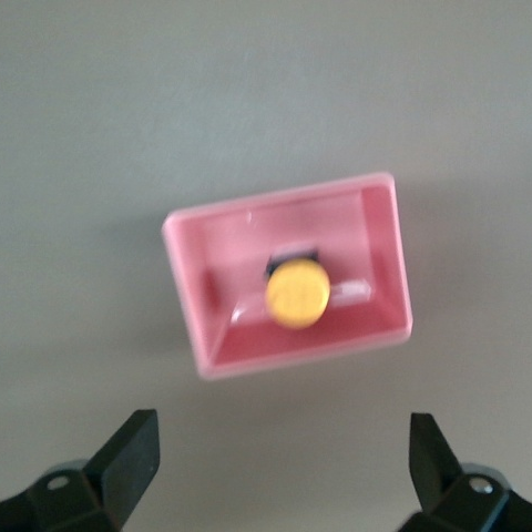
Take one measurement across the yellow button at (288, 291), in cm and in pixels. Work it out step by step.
Actual span ≈ 4.1 cm
Edges: (265, 295), (331, 285)
Span in pixels = √((331 − 265)² + (295 − 285)²) = 67 px
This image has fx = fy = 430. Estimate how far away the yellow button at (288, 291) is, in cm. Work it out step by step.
Distance from the camera = focal length × actual span / span in pixels = 430 × 4.1 / 67 = 26.3 cm
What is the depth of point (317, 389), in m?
0.36
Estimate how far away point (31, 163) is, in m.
0.31
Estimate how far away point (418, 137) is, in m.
0.33
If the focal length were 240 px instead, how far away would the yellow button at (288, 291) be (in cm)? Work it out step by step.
Distance from the camera = focal length × actual span / span in pixels = 240 × 4.1 / 67 = 14.7 cm
